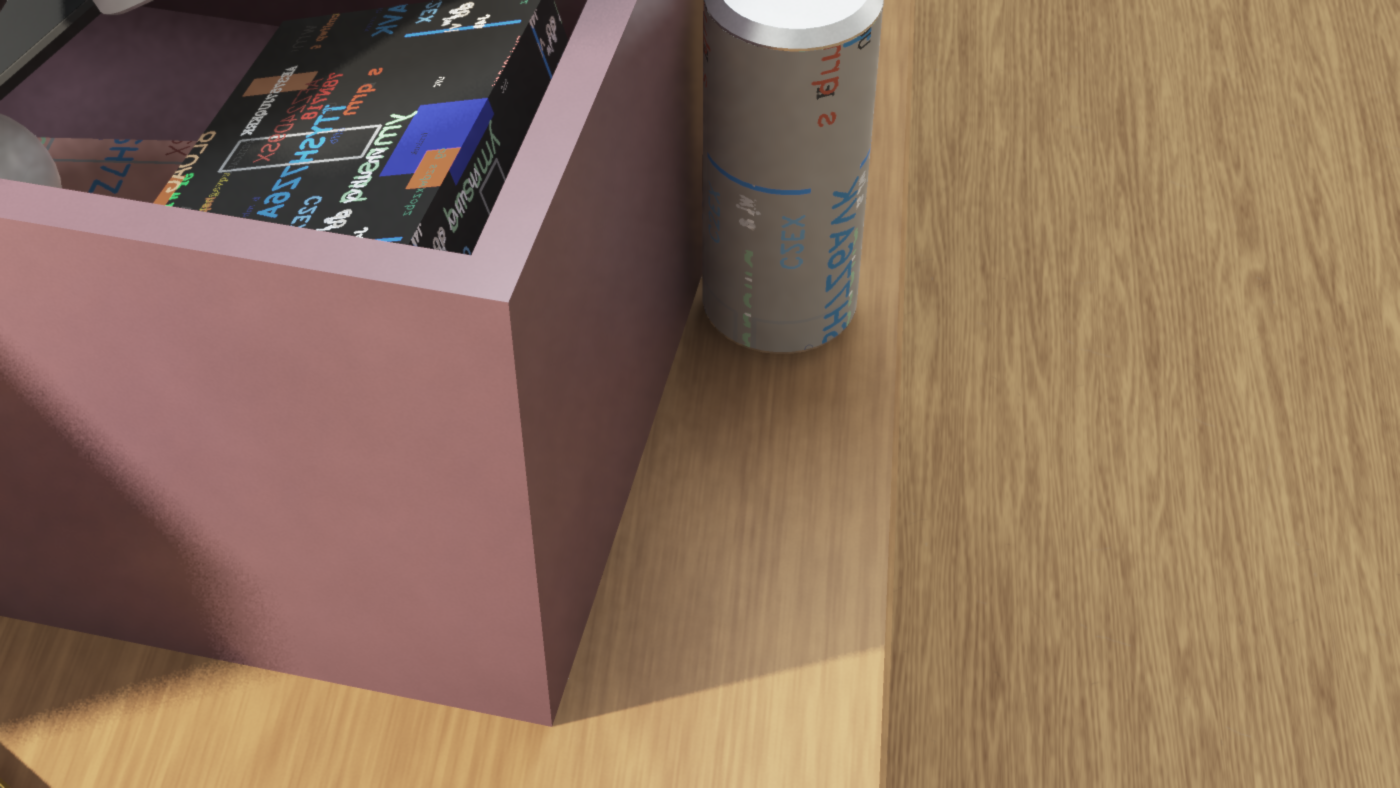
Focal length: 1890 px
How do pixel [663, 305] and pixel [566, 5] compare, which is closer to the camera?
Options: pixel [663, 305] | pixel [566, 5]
pixel [663, 305]
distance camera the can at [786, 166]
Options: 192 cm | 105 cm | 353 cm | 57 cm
57 cm
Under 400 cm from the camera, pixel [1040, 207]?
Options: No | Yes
Yes
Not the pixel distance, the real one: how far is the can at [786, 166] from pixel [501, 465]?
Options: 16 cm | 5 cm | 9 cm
16 cm
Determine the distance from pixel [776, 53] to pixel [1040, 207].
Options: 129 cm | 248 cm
129 cm
